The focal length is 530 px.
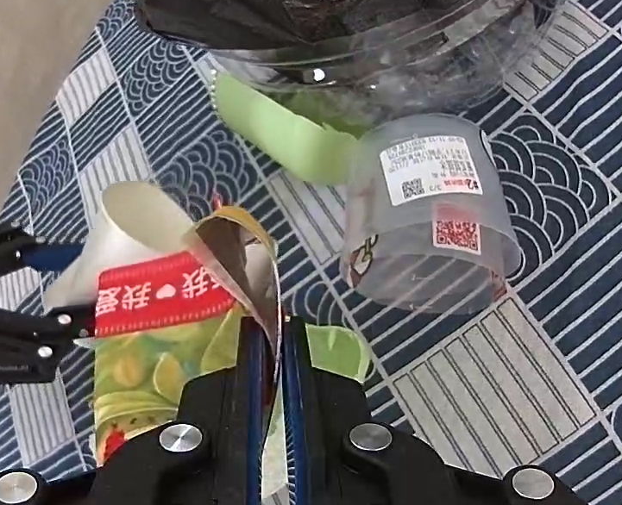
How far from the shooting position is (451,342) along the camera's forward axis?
25.1 cm

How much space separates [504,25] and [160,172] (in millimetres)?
272

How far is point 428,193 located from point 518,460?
129 mm

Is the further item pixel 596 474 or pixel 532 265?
pixel 532 265

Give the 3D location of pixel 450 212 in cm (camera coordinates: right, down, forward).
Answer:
(5.4, -1.5, 20.0)

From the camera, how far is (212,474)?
7.7 cm

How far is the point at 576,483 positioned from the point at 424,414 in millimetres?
83

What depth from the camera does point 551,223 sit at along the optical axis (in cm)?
24.4

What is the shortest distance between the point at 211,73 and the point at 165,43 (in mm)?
90

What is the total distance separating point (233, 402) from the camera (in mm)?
93

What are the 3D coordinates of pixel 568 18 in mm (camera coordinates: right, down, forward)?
(157, -134, 268)

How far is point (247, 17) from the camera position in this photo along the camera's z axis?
0.190 meters

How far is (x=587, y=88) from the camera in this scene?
25.1 cm

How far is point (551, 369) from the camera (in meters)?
0.223

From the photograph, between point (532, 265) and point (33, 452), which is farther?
point (33, 452)

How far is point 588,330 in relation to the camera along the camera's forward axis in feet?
0.719

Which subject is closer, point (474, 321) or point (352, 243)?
point (352, 243)

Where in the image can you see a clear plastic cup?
(425, 224)
